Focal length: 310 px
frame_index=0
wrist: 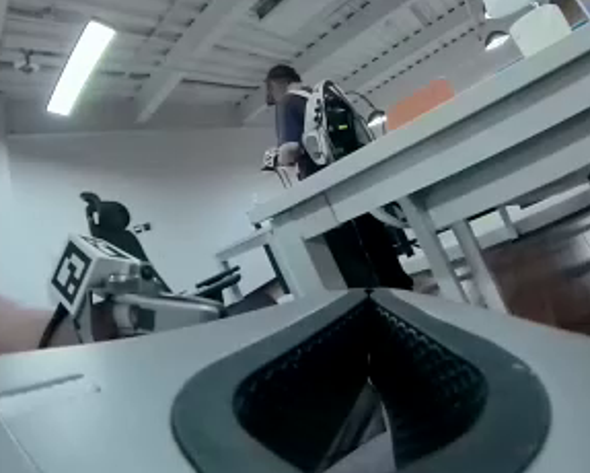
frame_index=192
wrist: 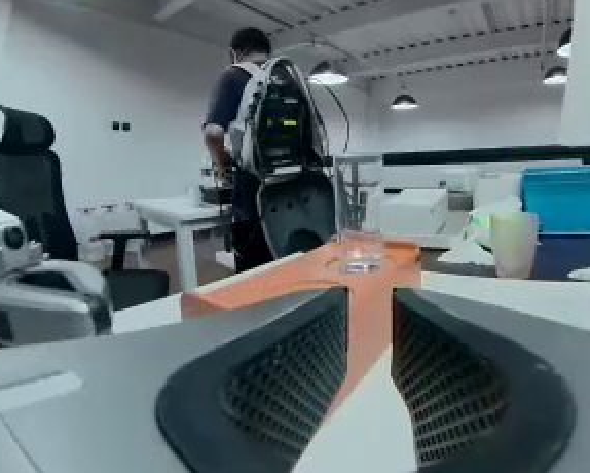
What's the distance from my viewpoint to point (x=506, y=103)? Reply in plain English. It's about 12.5 ft away.
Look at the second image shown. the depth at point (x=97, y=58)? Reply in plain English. Somewhere near 9.7 ft.
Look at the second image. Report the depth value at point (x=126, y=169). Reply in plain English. Its depth is about 11.7 ft.
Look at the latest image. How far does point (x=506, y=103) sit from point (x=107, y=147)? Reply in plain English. That's roughly 18.4 ft.
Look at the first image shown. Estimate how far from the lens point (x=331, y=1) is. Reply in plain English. 8.5 ft or so.
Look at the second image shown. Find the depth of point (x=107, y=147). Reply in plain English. Roughly 11.0 ft from the viewpoint.
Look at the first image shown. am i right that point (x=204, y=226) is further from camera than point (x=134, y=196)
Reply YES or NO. YES.
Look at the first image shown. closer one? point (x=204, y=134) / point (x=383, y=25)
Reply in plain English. Point (x=383, y=25) is in front.
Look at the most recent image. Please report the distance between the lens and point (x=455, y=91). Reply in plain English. Around 13.8 ft.
